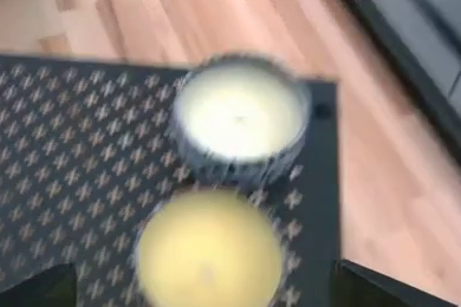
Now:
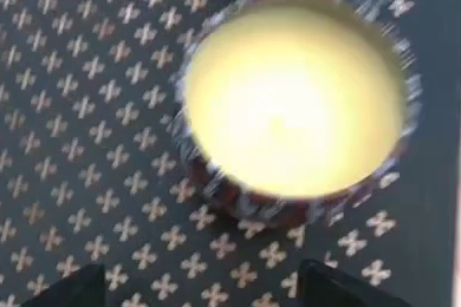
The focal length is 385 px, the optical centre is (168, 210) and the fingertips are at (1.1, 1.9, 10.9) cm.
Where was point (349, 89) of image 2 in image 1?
[248, 252]
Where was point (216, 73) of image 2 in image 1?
[159, 248]
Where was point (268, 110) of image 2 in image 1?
[195, 268]
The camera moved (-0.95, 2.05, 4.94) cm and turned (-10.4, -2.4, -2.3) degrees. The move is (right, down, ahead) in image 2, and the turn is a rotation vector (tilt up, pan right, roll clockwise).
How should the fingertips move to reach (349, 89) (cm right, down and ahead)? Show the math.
In image 1: (248, 252)
Lens distortion: small
Without the rotation = (248, 252) rotated by (10.4, 2.4, 2.3) degrees = (264, 186)
Shift in y = 186 - 89 = 97 px
Pixels from centre = 186 - 210 = -24 px
Depth = (focal length · move down - pixels from centre · move ahead) / shift = (385 · 2.05 - (-24) · 4.94) / 97 = (789.25 - (-118.56)) / 97 = 907.81 / 97 = 9.4 cm
Right of the camera = (x - centre x) · depth / focal length = (349 - 168) · 9.4 / 385 = 4.4 cm
Down from the camera = (y - centre y) · depth / focal length = (89 - 210) · 9.4 / 385 = -3.0 cm
Offset = (right, down, depth) - fingertips = (4.4, -3.0, 9.4) - (1.1, 1.9, 10.9) = (3.3, -4.9, -1.5) cm
Would closing now pinch that exact spot? no
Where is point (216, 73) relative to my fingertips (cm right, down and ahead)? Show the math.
In image 1: (159, 248)
Lens distortion: small
Without the rotation = (159, 248) rotated by (10.4, 2.4, 2.3) degrees = (175, 178)
Shift in y = 178 - 73 = 105 px
Pixels from centre = 178 - 210 = -32 px
Depth = (focal length · move down - pixels from centre · move ahead) / shift = (385 · 2.05 - (-32) · 4.94) / 105 = (789.25 - (-158.08)) / 105 = 947.33 / 105 = 9.0 cm
Right of the camera = (x - centre x) · depth / focal length = (216 - 168) · 9.0 / 385 = 1.1 cm
Down from the camera = (y - centre y) · depth / focal length = (73 - 210) · 9.0 / 385 = -3.2 cm
Offset = (right, down, depth) - fingertips = (1.1, -3.2, 9.0) - (1.1, 1.9, 10.9) = (0.0, -5.1, -1.9) cm
Would closing now pinch that exact spot? no
